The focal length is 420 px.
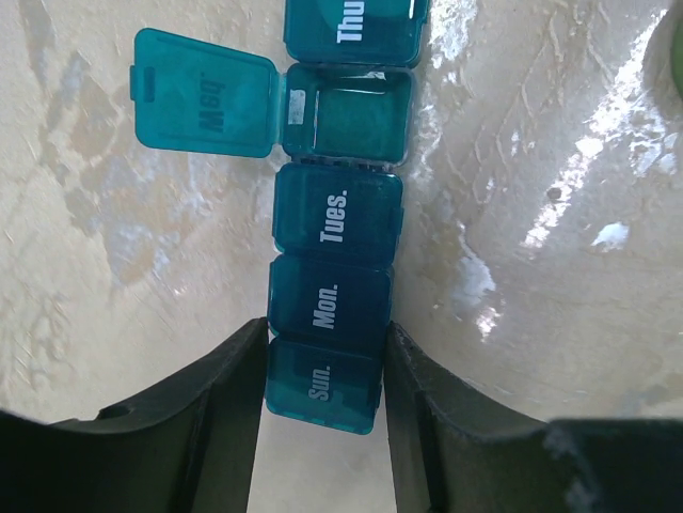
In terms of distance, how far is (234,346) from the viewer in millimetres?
112

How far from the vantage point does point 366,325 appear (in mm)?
130

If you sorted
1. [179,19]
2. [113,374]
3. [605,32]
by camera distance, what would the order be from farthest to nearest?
[113,374] → [179,19] → [605,32]

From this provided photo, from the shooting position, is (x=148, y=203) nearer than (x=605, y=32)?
No

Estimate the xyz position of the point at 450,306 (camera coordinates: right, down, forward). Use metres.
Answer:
(0.036, 0.016, 0.148)

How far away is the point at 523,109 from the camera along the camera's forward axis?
5.14 inches

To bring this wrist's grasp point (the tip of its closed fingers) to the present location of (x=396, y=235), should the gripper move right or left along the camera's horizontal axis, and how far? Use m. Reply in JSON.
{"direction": "right", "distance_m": 0.022}

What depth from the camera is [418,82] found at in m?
0.14

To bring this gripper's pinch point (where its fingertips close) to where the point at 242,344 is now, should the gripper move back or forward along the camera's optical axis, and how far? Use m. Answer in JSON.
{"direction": "back", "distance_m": 0.034}

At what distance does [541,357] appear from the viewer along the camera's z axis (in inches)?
5.72

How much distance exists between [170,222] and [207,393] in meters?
0.10

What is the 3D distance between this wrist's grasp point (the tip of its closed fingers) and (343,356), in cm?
1.7

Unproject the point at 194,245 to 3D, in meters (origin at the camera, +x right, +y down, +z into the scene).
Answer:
(-0.060, -0.006, 0.163)

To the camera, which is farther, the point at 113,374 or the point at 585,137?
the point at 113,374

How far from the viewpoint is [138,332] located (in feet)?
0.58

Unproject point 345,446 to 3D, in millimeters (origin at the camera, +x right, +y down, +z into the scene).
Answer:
(-1, 76, 168)

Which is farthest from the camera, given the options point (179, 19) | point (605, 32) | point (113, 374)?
point (113, 374)

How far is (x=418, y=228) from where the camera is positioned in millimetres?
145

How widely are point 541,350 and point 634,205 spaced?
0.183ft

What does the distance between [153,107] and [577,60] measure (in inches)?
4.80

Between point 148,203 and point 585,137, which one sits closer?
point 585,137

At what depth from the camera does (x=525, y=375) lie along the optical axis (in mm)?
148

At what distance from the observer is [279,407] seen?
0.462 feet

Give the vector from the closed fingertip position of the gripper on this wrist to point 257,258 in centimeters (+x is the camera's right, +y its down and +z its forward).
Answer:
(-2.6, -2.5, 1.1)

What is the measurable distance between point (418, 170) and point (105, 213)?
12.7 centimetres

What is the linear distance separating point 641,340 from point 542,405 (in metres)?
0.04

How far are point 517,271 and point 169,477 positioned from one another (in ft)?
0.39
